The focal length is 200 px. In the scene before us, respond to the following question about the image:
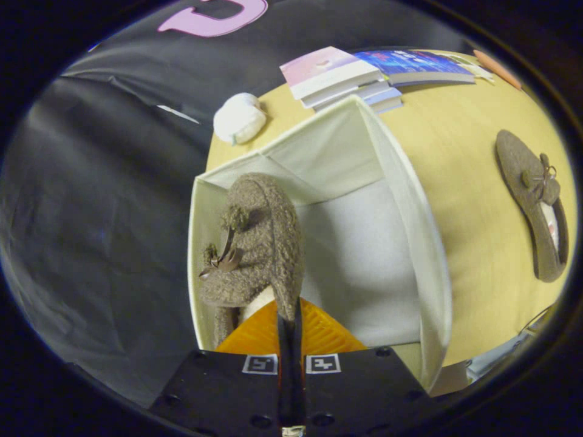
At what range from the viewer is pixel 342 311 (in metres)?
0.225

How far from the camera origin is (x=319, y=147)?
0.169 m

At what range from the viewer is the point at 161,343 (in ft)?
1.299

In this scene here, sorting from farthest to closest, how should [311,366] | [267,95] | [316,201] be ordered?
[267,95], [316,201], [311,366]

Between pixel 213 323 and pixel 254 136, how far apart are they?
0.476 m

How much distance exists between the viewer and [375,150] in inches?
7.17

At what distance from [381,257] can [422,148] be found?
7.74 inches

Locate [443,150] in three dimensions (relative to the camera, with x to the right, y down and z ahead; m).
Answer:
(0.223, -0.118, 0.214)

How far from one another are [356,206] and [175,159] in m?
0.650

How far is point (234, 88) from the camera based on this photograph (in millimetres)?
571

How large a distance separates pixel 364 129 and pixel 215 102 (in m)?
0.737

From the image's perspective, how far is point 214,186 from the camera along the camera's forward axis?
220mm

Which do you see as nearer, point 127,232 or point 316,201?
point 316,201

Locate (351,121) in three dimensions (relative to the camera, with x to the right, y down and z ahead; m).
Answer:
(0.049, -0.091, 0.139)

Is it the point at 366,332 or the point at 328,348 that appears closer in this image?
the point at 328,348

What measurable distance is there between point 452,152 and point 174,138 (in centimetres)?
81.5

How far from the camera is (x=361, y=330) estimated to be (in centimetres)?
20.4

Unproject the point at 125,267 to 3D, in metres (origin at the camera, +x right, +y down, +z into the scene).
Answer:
(-0.466, 0.150, 0.396)

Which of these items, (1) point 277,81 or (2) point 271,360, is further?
(1) point 277,81

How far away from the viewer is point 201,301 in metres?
0.159

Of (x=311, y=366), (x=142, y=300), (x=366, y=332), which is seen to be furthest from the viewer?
(x=142, y=300)

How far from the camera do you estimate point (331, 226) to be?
27.0 cm

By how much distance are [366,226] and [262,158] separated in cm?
16.0
